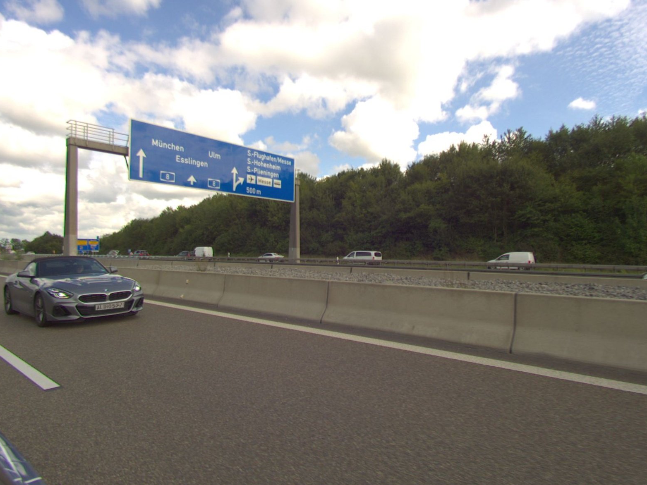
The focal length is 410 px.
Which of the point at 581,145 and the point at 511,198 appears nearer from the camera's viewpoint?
the point at 511,198

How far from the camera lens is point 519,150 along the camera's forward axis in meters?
58.9

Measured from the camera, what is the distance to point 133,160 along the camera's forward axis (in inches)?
1076

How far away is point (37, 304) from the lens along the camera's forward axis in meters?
9.74

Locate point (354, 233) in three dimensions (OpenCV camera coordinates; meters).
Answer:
(4.89, -1.30, 64.03)

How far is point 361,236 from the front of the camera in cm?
6156

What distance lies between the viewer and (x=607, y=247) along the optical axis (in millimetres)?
41240

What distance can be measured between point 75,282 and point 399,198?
180 feet

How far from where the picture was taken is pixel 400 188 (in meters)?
64.7

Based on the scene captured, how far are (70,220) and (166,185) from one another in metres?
6.54

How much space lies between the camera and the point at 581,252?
41847 mm

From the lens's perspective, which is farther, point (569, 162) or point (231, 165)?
point (569, 162)

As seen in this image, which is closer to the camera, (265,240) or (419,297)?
(419,297)

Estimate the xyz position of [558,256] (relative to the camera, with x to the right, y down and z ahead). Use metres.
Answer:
(24.50, 1.40, 42.89)

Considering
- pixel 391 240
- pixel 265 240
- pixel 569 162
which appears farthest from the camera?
pixel 265 240

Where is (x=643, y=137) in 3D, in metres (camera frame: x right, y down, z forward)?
(36.45, -11.63, 46.61)

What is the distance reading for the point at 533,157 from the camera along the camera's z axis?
176 feet

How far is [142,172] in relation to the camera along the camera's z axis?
91.0 feet

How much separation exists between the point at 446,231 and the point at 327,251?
1985cm

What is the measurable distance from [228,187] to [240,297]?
24265 mm

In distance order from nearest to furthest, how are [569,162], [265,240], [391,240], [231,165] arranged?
[231,165] → [569,162] → [391,240] → [265,240]

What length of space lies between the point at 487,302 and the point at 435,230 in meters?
47.7

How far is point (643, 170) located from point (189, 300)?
47127 millimetres
